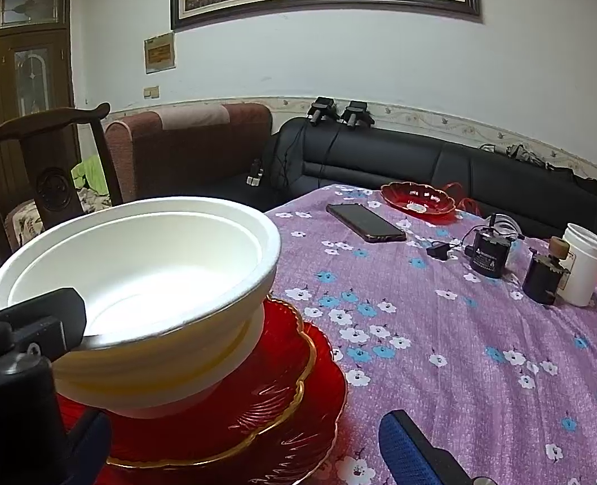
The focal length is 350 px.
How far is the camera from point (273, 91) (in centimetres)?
192.8

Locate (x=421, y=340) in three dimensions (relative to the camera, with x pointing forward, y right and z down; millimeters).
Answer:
(315, 123, 90)

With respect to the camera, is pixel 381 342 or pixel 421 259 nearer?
pixel 381 342

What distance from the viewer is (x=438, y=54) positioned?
1.462 m

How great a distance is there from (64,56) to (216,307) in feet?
11.624

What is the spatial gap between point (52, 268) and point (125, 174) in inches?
48.14

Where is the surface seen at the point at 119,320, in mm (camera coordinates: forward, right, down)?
(176, -103, 42)

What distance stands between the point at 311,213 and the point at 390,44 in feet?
4.778

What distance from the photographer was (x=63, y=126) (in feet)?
2.101

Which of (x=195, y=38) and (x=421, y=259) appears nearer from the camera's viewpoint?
(x=421, y=259)

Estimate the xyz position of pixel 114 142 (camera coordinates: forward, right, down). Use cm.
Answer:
(118.8, -69.3, -42.6)

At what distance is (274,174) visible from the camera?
1738mm

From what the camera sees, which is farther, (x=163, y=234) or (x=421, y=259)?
(x=421, y=259)

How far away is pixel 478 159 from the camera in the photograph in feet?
4.588

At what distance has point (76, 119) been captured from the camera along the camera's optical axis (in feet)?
2.212

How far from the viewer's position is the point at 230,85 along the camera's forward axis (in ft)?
6.636

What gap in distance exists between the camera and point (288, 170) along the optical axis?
171.2cm

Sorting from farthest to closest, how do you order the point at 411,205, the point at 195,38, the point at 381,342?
the point at 195,38 → the point at 411,205 → the point at 381,342

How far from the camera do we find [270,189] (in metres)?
1.693

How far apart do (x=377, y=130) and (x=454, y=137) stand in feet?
1.301

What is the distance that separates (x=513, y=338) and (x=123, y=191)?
1.367 metres

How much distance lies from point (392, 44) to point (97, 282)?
183.8 centimetres

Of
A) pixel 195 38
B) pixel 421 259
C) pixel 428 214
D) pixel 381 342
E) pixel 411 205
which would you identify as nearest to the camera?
pixel 381 342
